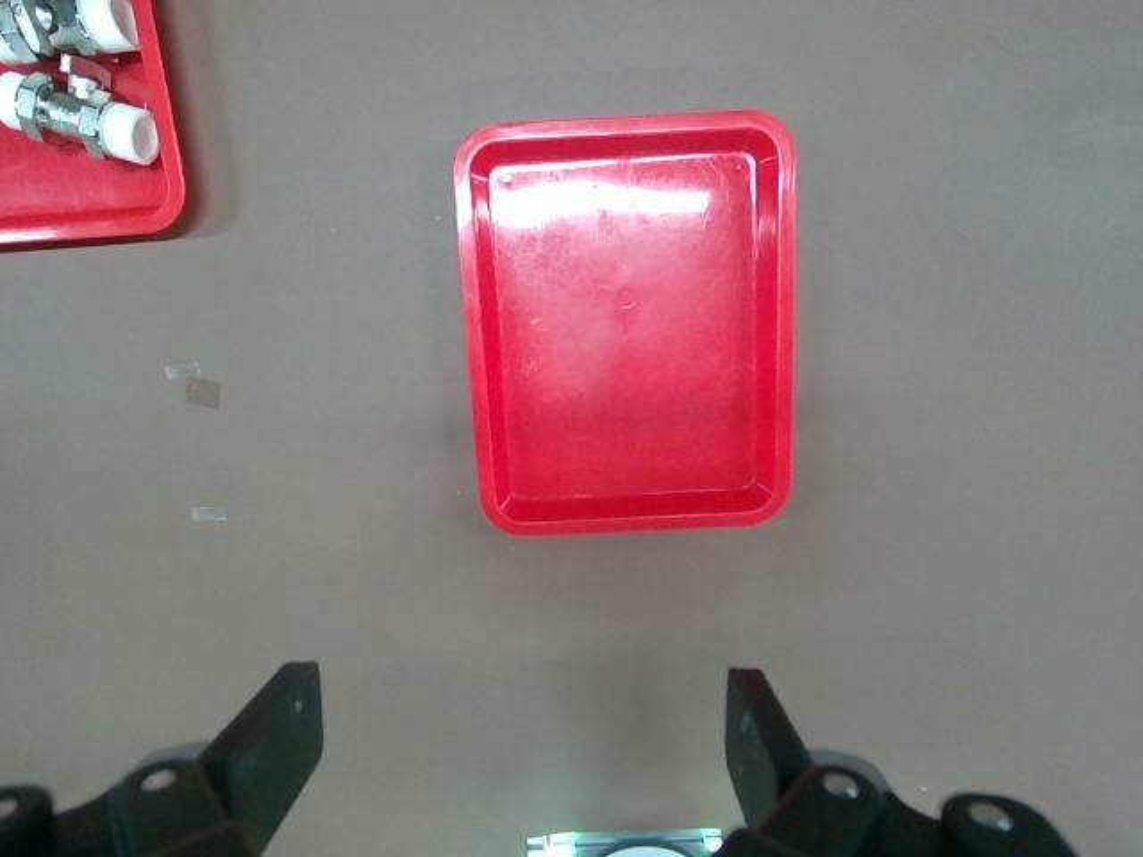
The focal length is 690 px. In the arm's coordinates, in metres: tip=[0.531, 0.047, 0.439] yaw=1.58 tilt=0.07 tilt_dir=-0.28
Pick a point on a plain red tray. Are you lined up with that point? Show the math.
Plain red tray: pixel (624, 322)
Spot straight below the gripper: (569, 405)
Offset right in the image ≈ 0.048 m
Offset up in the image ≈ 0.071 m
Image right, in the arm's axes = (cos(yaw), sin(yaw)) = (cos(1.58), sin(1.58)) = (-0.009, 1.000)
Image up, in the arm's axes = (-sin(yaw), cos(yaw)) = (-1.000, -0.009)
Move = offset right × image right + offset up × image up = 0.048 × (-0.009, 1.000) + 0.071 × (-1.000, -0.009) = (-0.071, 0.047) m
Target = tip + move = (0.531, 0.047) + (-0.071, 0.047) = (0.460, 0.094) m
Length of the move = √((-0.071)² + 0.047²) = 0.085 m
Lined up (within 0.02 m)? 0.085 ≥ 0.02, so no
